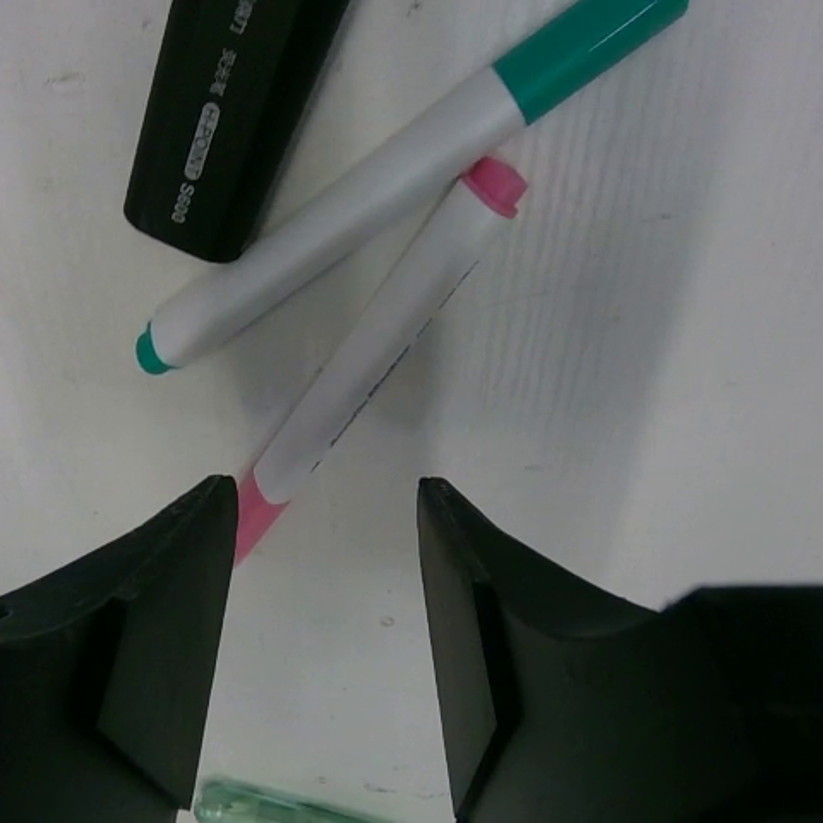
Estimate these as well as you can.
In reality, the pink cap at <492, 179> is 1.1 centimeters wide.
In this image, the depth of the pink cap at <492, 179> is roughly 12.6 centimeters.
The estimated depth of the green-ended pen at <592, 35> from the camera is 10.9 centimeters.
